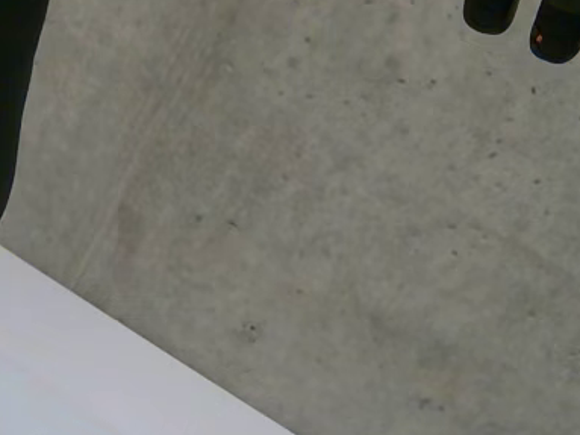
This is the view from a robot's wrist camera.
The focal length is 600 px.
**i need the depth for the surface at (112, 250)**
27.4 in

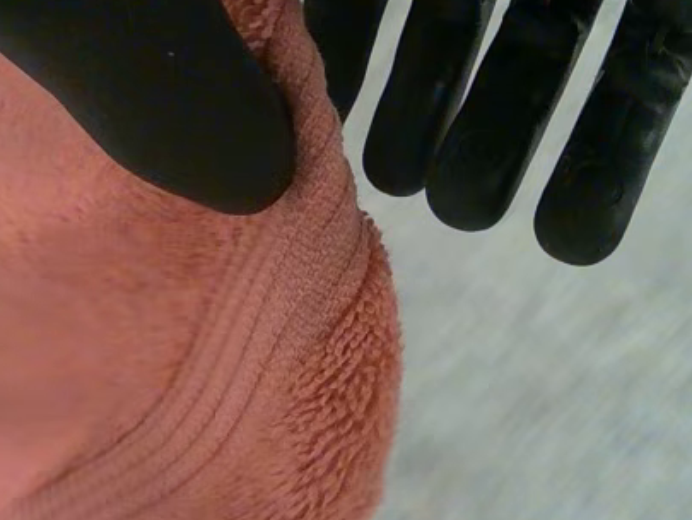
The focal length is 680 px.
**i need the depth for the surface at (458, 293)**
22.4 in

